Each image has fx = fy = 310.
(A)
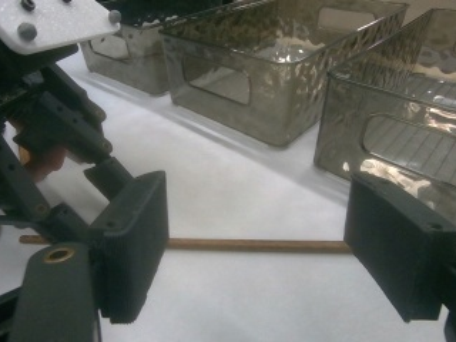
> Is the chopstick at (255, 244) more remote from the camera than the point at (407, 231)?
Yes
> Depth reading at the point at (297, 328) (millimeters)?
Around 152 millimetres
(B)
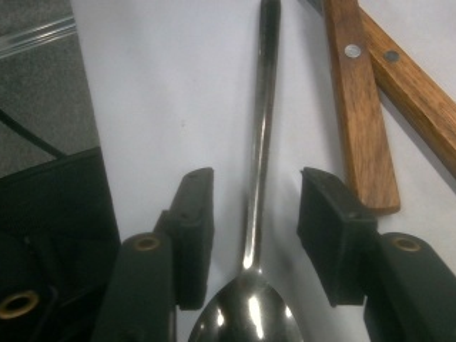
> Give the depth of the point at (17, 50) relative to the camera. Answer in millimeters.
Around 1037 millimetres
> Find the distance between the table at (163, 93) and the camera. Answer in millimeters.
Around 136 millimetres
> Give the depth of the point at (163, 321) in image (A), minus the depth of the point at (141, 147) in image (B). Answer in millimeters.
30 millimetres
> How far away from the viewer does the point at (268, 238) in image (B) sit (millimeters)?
Around 109 millimetres
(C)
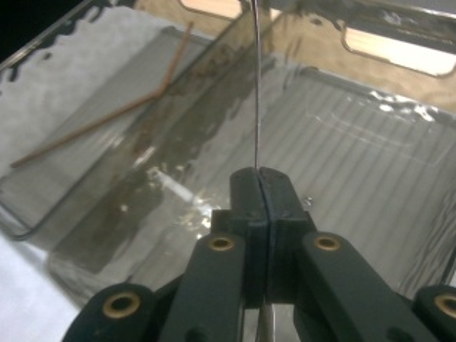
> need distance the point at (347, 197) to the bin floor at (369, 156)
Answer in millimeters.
Around 41 millimetres
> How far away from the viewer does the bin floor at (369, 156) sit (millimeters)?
Around 238 millimetres
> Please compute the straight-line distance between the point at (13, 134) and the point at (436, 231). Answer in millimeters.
Around 344 millimetres
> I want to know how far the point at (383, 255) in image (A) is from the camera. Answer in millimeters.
Around 82 millimetres
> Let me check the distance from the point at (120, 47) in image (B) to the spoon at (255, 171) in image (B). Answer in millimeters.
Around 91 millimetres
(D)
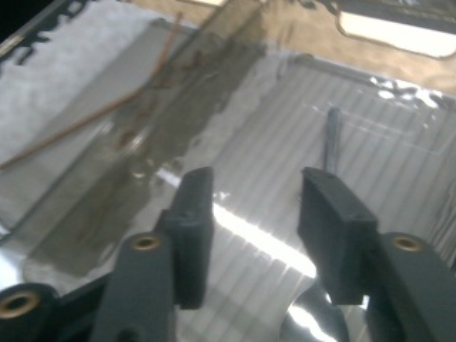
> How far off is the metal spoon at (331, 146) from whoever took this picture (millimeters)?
Around 230 millimetres
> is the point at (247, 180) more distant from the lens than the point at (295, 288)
Yes
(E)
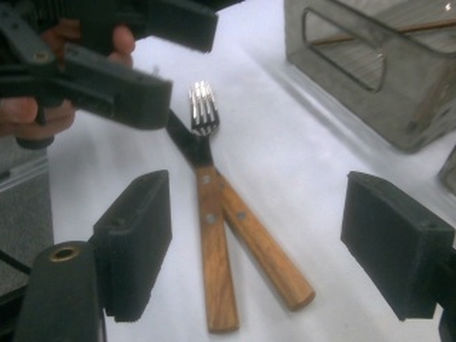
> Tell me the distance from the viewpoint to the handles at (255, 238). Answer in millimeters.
Around 180 millimetres
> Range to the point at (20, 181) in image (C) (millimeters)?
Around 281 millimetres
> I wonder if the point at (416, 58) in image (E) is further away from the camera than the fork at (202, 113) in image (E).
No
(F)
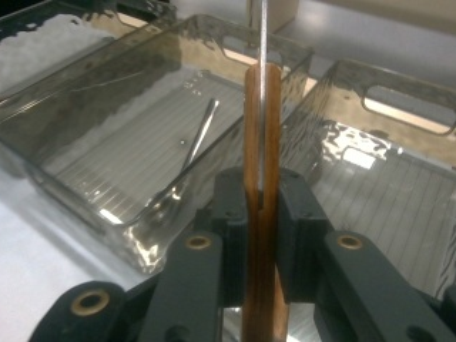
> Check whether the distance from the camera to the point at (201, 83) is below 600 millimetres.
Yes
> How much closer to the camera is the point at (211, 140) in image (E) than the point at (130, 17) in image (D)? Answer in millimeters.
89 millimetres
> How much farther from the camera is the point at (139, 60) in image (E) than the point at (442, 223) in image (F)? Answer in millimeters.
67 millimetres
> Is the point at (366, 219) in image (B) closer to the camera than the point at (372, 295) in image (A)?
Yes
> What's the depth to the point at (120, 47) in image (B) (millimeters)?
Around 148 millimetres
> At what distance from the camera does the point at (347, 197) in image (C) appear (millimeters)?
Around 223 millimetres
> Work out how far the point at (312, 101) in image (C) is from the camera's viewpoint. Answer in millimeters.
Around 275 millimetres
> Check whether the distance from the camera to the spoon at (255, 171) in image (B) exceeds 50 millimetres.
Yes
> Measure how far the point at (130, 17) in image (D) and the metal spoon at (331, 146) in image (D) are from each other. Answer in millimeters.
Around 259 millimetres
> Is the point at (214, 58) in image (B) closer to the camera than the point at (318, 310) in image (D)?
Yes
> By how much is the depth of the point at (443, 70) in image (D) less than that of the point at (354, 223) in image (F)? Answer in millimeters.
47 millimetres
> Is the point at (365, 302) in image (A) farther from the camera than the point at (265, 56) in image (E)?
No
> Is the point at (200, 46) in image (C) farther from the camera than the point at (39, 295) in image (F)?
Yes
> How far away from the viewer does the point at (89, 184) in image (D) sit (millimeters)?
Around 173 millimetres
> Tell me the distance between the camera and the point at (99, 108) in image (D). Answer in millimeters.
Around 299 millimetres
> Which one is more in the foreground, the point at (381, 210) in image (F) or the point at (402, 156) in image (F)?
The point at (381, 210) in image (F)
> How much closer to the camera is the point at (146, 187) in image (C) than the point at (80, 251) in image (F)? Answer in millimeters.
59 millimetres
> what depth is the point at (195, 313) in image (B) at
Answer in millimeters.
Around 86 millimetres
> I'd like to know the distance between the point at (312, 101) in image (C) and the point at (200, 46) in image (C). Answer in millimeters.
Around 148 millimetres
